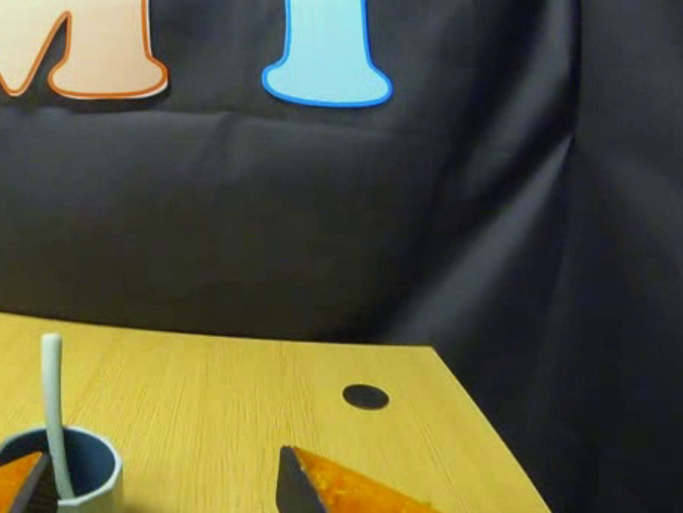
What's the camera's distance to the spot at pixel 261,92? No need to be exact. 22 inches
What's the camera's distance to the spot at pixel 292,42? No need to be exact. 21 inches
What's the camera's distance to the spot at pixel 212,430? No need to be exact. 16 inches
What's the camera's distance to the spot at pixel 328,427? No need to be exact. 18 inches
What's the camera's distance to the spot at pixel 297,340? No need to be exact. 26 inches
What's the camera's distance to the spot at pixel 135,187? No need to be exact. 21 inches
